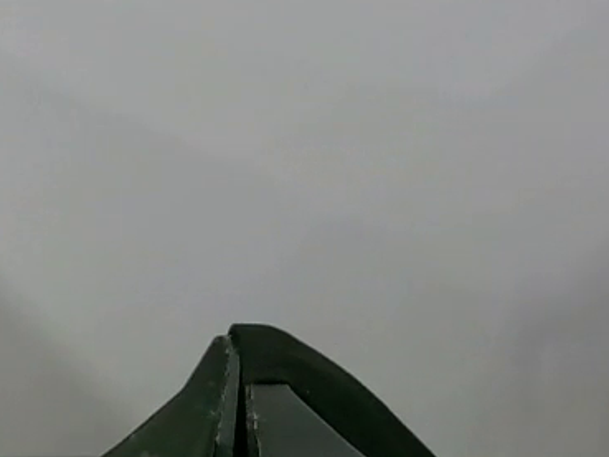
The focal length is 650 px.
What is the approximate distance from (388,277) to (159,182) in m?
0.233

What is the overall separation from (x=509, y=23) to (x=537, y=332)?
0.988ft

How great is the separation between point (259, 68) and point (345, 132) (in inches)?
3.63

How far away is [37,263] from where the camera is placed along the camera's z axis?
572 millimetres

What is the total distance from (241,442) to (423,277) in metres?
0.546

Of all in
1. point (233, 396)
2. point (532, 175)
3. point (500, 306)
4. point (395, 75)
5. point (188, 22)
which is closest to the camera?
point (233, 396)

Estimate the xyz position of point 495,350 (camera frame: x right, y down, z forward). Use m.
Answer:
(0.192, 0.124, 0.666)

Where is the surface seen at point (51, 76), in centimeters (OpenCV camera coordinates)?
(-20.5, -12.4, 51.3)

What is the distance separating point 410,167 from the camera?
0.584 m

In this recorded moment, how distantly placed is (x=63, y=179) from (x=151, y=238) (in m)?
0.093

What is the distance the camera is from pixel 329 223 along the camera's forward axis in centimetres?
59.4

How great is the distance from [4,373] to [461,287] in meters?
0.459

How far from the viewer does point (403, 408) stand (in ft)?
2.224

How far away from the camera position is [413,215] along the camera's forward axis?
601 millimetres

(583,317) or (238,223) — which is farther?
(583,317)

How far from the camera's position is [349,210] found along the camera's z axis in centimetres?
59.2

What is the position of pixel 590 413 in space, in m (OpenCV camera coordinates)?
(0.302, 0.197, 0.706)

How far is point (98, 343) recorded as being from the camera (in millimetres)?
611

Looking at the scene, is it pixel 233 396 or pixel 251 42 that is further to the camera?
pixel 251 42

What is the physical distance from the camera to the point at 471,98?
566 mm

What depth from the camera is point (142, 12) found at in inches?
19.87

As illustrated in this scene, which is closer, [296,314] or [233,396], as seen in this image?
[233,396]

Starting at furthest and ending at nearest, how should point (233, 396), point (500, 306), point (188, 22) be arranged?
1. point (500, 306)
2. point (188, 22)
3. point (233, 396)
